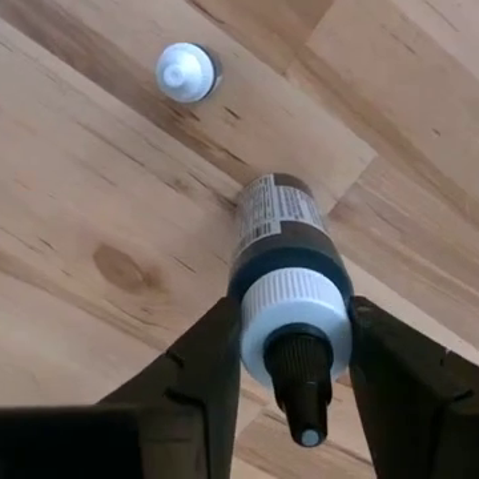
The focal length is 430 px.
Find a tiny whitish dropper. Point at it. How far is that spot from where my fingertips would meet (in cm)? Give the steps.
Where the fingertips would meet: pixel (297, 313), depth ≈ 10.9 cm
Tiny whitish dropper: pixel (185, 69), depth ≈ 12.4 cm
Forward = object depth - fingertip depth = 12.4 - 10.9 = 1.5 cm
Right of the fingertips ≈ -3.1 cm
Down from the fingertips ≈ -6.8 cm
Distance = √(forward² + right² + down²) = √(1.5² + (-3.1)² + (-6.8)²) = 7.6 cm
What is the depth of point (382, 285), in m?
0.20
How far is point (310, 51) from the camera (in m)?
0.16
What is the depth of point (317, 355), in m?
0.09
